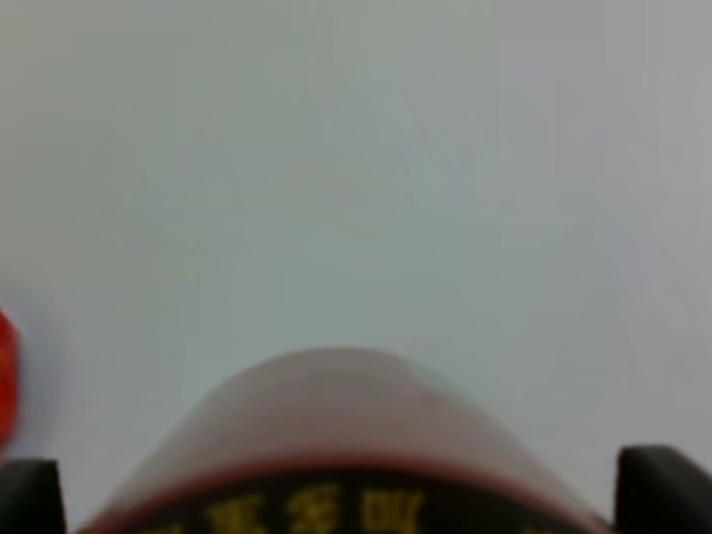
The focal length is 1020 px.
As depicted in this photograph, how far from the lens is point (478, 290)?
0.311 meters

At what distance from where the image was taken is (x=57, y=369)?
32.0cm

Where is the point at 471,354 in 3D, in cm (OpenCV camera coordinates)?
(3.4, 2.6, 30.9)

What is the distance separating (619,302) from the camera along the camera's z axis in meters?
0.307

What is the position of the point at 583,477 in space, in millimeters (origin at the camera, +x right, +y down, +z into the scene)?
(65, 61, 302)

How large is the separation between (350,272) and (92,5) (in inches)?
4.93

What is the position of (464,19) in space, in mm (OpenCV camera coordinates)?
(34, -77, 320)

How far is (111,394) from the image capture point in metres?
0.318

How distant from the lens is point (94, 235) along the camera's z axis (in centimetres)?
32.4

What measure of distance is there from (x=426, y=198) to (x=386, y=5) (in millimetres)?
63

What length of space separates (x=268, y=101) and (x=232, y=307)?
2.64 inches

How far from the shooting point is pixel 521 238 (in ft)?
1.020

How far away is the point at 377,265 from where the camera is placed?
12.37 inches

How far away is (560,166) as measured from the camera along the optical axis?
312mm

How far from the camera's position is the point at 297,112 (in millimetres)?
322

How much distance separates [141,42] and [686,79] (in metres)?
0.170

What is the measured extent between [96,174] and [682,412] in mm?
193

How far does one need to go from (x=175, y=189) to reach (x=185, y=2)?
0.063 meters
